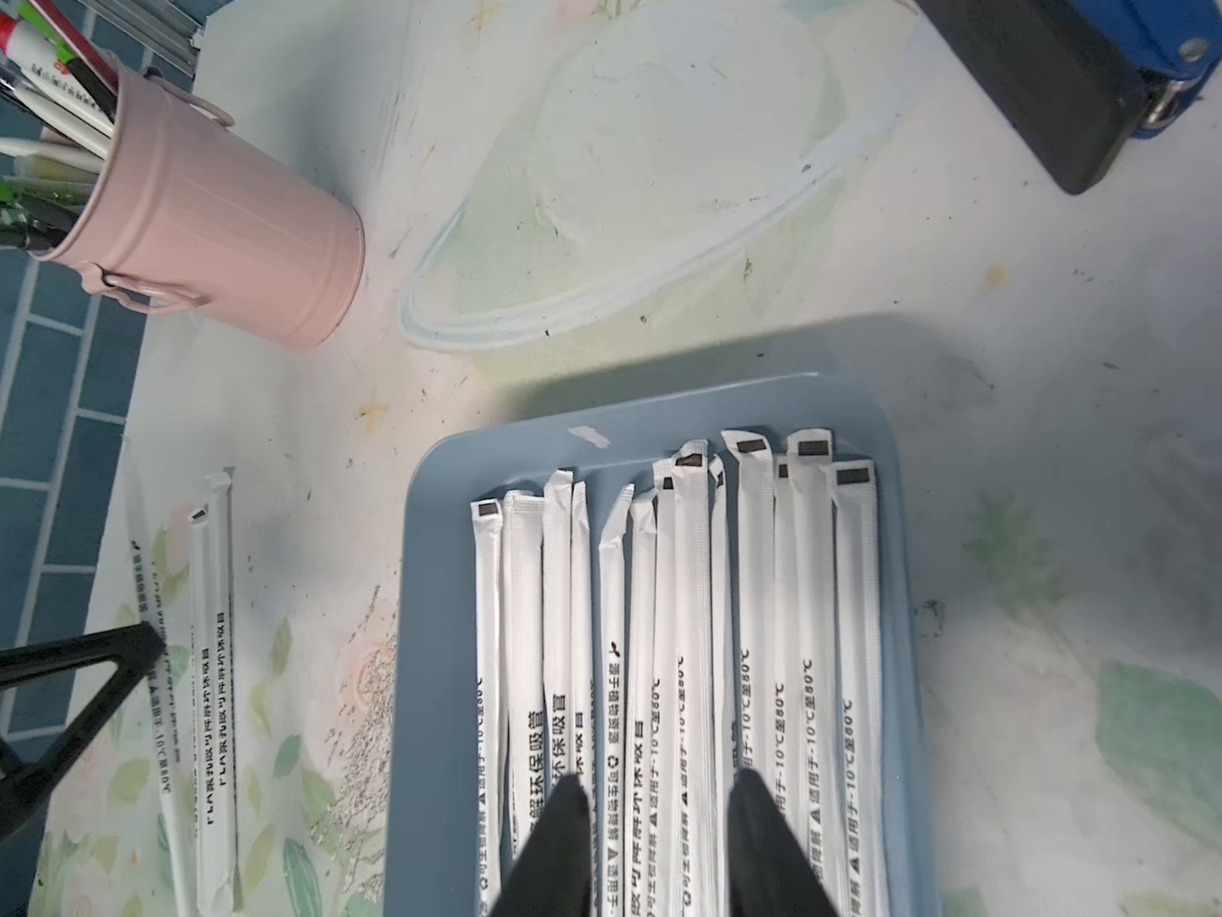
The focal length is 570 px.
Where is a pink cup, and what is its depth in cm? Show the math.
Location: (205, 230)
Opposite edges: (179, 311), (252, 145)
Span in pixels = √((252 − 179)² + (311 − 145)²) = 181 px
Physical span ≈ 8.6 cm
Depth = focal length × physical span / span in pixels = 570 × 8.6 / 181 = 27.1 cm
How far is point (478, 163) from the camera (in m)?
0.313
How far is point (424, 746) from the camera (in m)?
0.224
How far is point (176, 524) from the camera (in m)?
0.397
